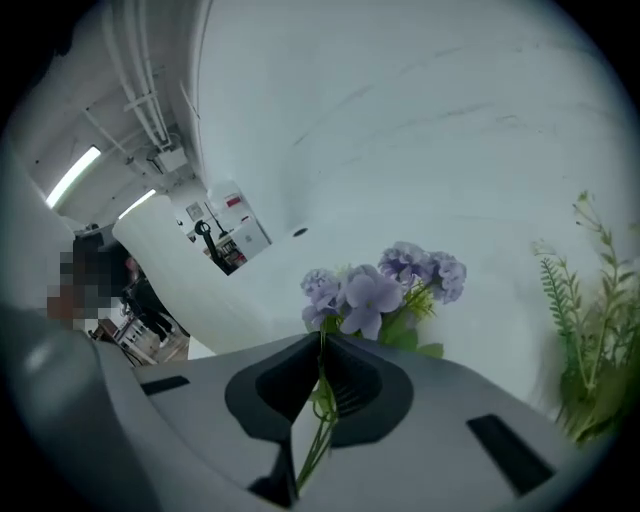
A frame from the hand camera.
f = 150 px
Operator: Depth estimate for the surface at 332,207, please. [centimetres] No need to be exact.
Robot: It's 56cm away.
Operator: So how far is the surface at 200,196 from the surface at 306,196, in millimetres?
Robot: Around 5081mm.
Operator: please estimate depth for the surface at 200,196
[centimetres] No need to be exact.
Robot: 376cm or so.
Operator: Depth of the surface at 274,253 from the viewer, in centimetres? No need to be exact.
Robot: The depth is 58cm.
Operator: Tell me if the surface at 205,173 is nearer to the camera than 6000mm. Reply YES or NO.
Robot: YES
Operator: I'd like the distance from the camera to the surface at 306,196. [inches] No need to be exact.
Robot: Roughly 25in.
